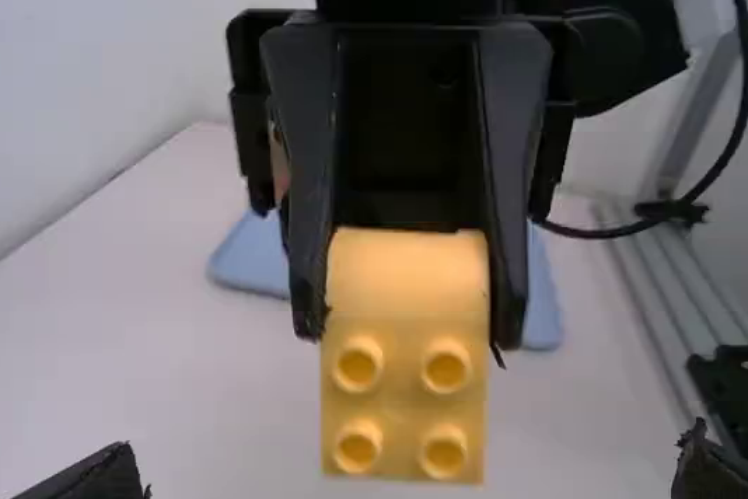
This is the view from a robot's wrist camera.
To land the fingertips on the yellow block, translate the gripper 0.0 cm to the left, 1.6 cm up and 1.3 cm forward.
